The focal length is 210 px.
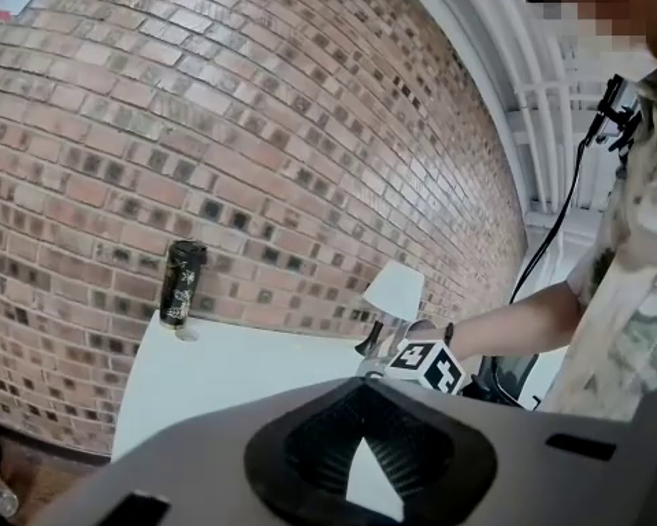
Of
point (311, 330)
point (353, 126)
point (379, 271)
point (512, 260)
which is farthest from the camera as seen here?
point (512, 260)

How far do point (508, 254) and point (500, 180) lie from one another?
94.8cm

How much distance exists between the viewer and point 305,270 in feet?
2.161

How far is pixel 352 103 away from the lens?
591 mm

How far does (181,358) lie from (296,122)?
635 millimetres

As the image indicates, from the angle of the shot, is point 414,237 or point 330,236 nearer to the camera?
point 330,236

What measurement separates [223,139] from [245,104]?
10.7cm

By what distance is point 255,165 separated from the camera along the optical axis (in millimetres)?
518

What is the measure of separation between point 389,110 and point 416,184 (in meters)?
0.316

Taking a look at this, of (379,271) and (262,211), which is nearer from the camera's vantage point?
(262,211)

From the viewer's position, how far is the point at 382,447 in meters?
0.077

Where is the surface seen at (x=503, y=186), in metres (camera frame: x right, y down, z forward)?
(1.387, -0.663, 1.297)

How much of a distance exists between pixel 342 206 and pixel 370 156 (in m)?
0.205

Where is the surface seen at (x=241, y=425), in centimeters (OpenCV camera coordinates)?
(-3.4, 5.9, 6.2)

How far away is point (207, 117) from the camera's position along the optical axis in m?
0.431

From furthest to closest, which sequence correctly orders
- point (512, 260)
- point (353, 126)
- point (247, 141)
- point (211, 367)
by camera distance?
point (512, 260) > point (353, 126) > point (247, 141) > point (211, 367)

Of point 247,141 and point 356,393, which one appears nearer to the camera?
point 356,393

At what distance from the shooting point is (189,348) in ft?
1.281

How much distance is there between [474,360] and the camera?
1855 mm

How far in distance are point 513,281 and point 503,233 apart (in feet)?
4.201

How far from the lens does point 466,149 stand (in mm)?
937

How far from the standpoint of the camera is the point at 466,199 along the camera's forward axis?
1.035 meters

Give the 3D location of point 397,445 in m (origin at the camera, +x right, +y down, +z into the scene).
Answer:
(0.028, 0.080, 0.067)
